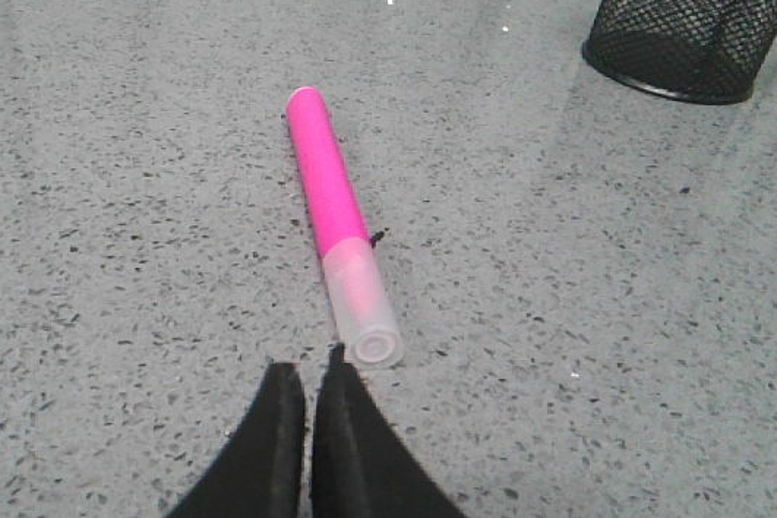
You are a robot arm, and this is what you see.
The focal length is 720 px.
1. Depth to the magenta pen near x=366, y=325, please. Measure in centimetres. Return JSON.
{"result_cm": 18.5}
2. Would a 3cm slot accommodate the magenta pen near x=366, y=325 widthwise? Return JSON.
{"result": true}
